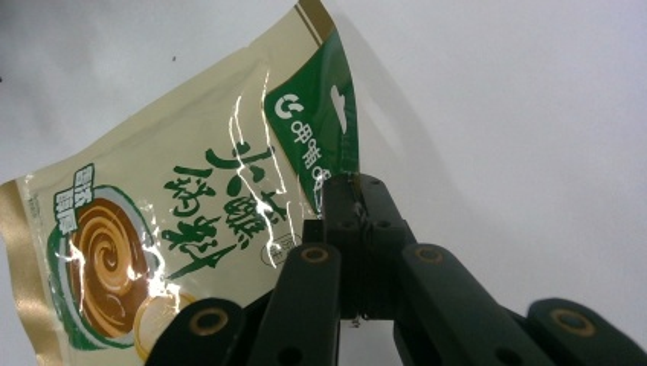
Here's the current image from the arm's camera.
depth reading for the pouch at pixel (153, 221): 13.7 cm.
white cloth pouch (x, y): White cloth pouch not visible.
